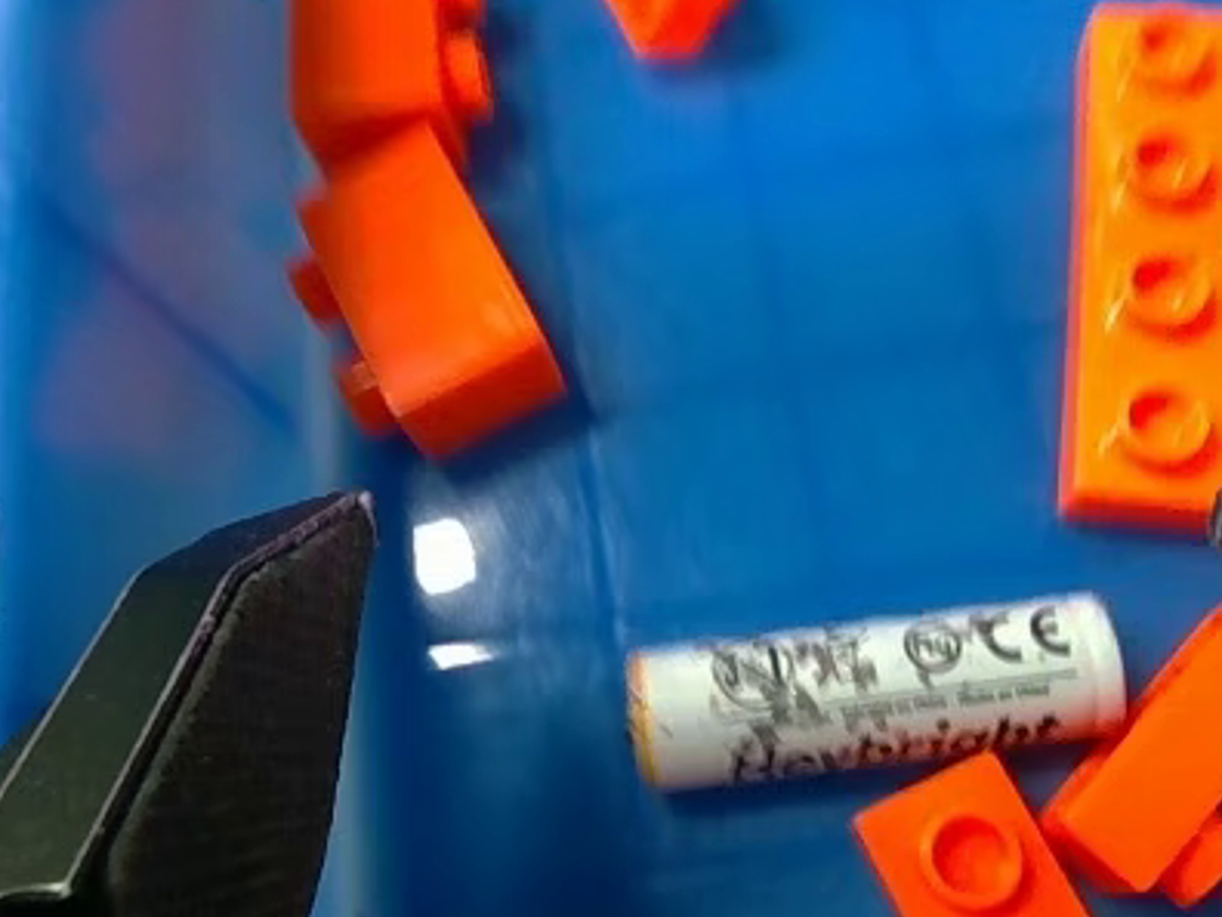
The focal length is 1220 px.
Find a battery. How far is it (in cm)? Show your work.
Location: (936, 686)
Endpoints: (630, 725), (1120, 664)
Span in pixels = √((1120 − 630)² + (725 − 664)²) = 494 px
True span ≈ 4.6 cm
Distance = focal length × true span / span in pixels = 1220 × 4.6 / 494 = 11.4 cm
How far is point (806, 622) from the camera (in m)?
0.127
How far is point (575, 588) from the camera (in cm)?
13.1
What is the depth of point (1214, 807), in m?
0.109
